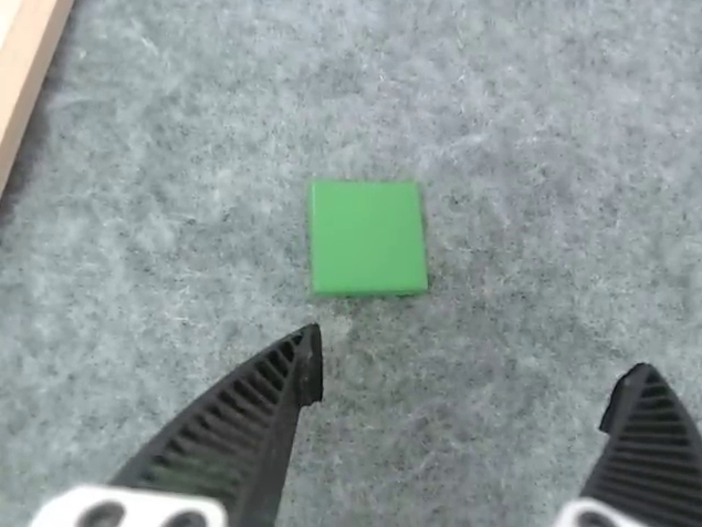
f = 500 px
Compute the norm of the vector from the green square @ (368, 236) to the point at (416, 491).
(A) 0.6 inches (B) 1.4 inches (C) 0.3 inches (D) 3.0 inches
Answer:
D
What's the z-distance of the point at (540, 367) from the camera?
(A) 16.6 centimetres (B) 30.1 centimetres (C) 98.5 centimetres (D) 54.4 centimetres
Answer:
A
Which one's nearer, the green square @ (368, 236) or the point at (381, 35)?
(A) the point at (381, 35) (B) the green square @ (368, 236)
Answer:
B
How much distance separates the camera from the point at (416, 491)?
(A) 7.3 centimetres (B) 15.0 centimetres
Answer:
B
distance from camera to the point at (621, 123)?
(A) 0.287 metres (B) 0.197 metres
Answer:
B
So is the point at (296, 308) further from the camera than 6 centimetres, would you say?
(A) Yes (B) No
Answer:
A
